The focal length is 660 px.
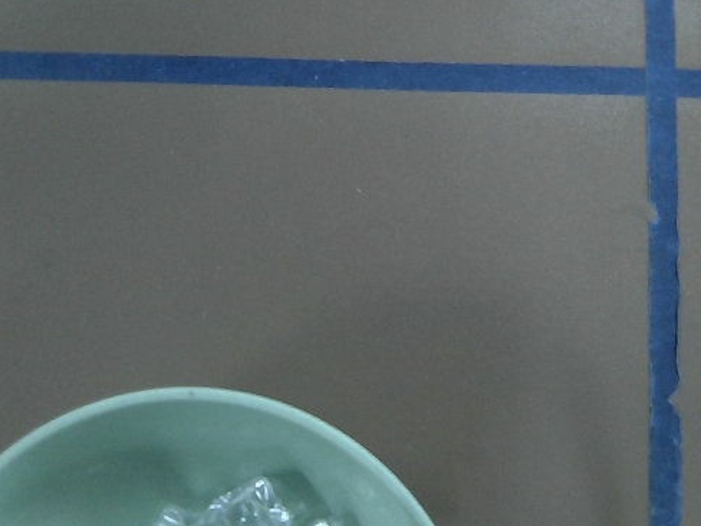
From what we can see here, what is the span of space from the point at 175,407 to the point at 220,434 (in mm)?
23

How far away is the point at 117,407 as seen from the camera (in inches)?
6.10

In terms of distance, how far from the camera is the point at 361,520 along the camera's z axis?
18.9 centimetres

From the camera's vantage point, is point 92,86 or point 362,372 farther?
point 92,86

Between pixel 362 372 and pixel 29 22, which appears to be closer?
pixel 362 372

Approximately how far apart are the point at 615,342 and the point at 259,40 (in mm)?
153

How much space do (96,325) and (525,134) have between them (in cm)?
15.2

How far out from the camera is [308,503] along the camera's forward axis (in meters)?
0.196

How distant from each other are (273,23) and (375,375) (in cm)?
12.3

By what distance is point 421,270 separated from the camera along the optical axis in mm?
212

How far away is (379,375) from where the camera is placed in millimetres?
208

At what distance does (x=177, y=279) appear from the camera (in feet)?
0.714

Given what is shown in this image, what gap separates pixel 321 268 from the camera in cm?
21.4

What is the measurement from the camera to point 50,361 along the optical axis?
0.710 ft

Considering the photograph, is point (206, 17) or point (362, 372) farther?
point (206, 17)

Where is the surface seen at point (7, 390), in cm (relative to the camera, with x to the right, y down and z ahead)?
(-10.9, 4.1, 21.6)

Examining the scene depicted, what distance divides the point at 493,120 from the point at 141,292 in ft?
0.418

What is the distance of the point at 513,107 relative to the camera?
0.218 m

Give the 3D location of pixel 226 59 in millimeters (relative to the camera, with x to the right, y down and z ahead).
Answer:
(-42, -68, 227)

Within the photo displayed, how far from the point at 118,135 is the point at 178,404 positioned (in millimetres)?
108

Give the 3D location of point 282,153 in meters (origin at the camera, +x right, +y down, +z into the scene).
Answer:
(-0.022, -0.036, 0.221)
